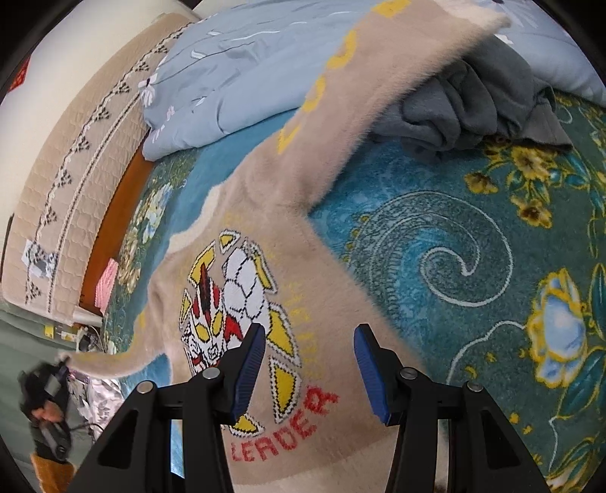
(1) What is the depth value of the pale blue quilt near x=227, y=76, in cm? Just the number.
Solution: 46.8
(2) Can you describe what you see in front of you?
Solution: My two gripper fingers are over a bed where a beige fuzzy sweater with a ball design is spread on a blue and green floral blanket, with a crumpled dark grey cloth and pale blue bedding beyond it and another gripper at the left near the sweater's sleeve.
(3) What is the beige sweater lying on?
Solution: A blue and green floral blanket.
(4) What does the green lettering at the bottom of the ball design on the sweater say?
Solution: The lettering there is red, not green; it reads "LEADER".
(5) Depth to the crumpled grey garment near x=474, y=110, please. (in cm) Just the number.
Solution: 12.3
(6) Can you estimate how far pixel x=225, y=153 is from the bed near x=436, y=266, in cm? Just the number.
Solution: 45.1
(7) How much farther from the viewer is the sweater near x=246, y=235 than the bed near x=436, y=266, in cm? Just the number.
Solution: 9.9
